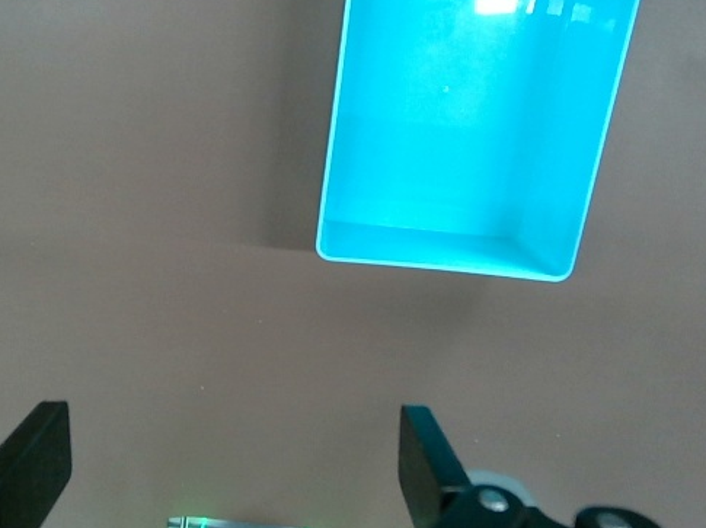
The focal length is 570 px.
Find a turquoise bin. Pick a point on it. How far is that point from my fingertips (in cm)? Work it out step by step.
Where the fingertips would meet: pixel (240, 418), depth ≈ 16.4 cm
Turquoise bin: pixel (492, 3), depth ≈ 55.6 cm
Forward = object depth - fingertip depth = 55.6 - 16.4 = 39.2 cm
Right of the fingertips ≈ 22.5 cm
Down from the fingertips ≈ -26.8 cm
Straight-line distance = sqrt(forward^2 + right^2 + down^2) = sqrt(39.2^2 + 22.5^2 + (-26.8)^2) = 52.5 cm
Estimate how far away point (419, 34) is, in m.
0.564
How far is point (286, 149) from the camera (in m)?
0.594
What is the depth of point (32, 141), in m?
0.594
